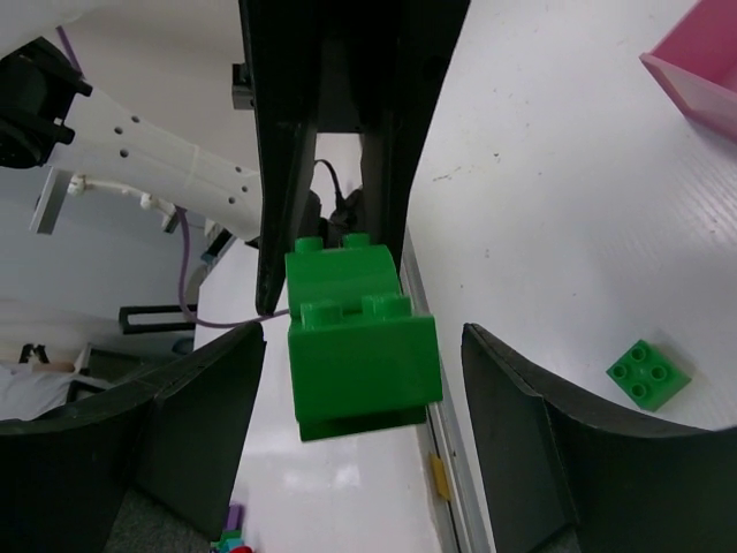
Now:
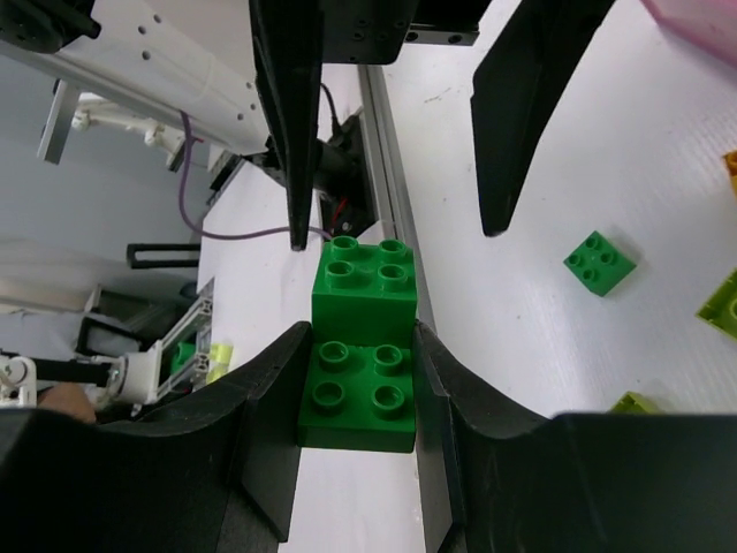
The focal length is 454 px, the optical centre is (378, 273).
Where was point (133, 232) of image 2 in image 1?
[127, 292]
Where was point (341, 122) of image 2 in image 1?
[345, 196]
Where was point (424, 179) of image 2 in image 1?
[437, 262]
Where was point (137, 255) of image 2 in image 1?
[130, 318]
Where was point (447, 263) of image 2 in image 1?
hidden
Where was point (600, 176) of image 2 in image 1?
[637, 274]
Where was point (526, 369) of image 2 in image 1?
hidden
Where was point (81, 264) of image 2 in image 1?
[71, 323]
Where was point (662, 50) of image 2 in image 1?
[693, 142]
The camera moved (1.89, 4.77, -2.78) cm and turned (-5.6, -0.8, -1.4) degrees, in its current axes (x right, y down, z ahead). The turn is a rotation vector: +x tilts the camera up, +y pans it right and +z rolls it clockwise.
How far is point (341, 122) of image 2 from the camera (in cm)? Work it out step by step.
Same point in image 1: (345, 196)
Lens distortion: small
Without the rotation = (345, 196) rotated by (5.6, 0.8, 1.4) degrees = (353, 149)
Shift in y = 149 - 122 = 27 px
Pixels from centre = 149 - 273 = -124 px
Depth = (focal length * move down - pixels from centre * move ahead) / shift = (454 * 4.77 - (-124) * (-2.78)) / 27 = (2165.58 - 344.72) / 27 = 1820.86 / 27 = 67.4 cm
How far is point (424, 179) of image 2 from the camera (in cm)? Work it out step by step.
Same point in image 1: (437, 262)
Lens distortion: small
Without the rotation = (437, 262) rotated by (5.6, 0.8, 1.4) degrees = (445, 219)
Shift in y = 219 - 179 = 40 px
Pixels from centre = 219 - 273 = -54 px
Depth = (focal length * move down - pixels from centre * move ahead) / shift = (454 * 4.77 - (-54) * (-2.78)) / 40 = (2165.58 - 150.12) / 40 = 2015.46 / 40 = 50.4 cm
